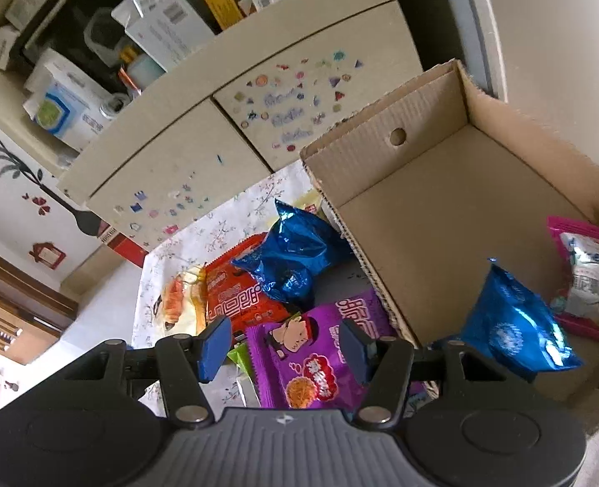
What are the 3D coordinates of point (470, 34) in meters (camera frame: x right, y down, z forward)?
(0.235, -0.283, 0.301)

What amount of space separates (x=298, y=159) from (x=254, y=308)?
0.245m

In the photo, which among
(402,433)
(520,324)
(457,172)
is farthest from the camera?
(457,172)

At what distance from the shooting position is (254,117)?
1.222ft

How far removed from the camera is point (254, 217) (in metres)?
0.407

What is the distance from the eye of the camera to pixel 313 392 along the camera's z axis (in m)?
0.176

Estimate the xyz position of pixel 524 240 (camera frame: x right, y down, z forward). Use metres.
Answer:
(0.184, -0.004, 0.205)

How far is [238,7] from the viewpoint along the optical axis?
11.37 inches

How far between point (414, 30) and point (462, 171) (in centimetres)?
30.4

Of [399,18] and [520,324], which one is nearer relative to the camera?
[520,324]

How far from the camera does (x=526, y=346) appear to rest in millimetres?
126

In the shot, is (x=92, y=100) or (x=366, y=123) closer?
(x=366, y=123)

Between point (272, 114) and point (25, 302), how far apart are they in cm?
145.0

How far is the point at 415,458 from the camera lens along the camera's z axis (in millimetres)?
42

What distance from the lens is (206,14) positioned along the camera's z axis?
0.939 ft

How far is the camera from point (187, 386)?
0.210 ft

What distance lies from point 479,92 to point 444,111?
45 millimetres

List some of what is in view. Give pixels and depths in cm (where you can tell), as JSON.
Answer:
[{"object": "blue foil packet", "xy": [514, 329], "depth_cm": 13.3}, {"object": "pink-edged packet", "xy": [589, 275]}, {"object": "purple packet", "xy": [318, 359], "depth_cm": 18.5}, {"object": "open box", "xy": [452, 216], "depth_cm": 25.1}]
